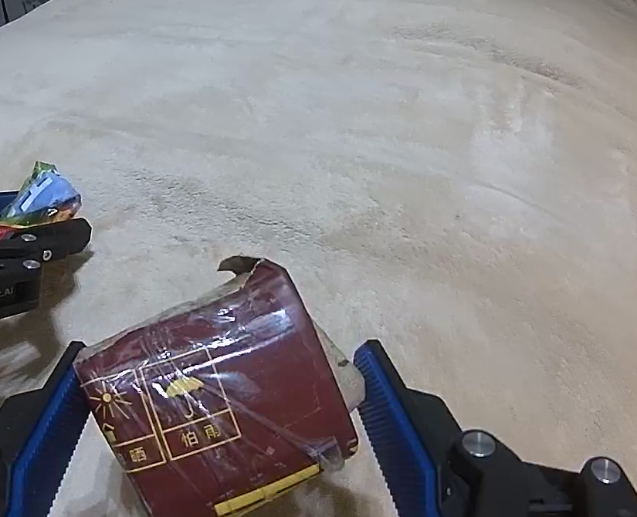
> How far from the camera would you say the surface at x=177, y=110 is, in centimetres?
It's roughly 32.4 centimetres from the lens.
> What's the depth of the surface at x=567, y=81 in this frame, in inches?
I'd say 15.5 inches.
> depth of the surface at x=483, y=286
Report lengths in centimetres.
Around 22.7 centimetres.
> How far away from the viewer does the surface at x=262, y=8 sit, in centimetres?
50.4 centimetres, roughly.
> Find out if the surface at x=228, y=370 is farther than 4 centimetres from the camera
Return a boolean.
True
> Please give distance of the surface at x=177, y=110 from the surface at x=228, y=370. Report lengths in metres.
Close to 0.273 metres.
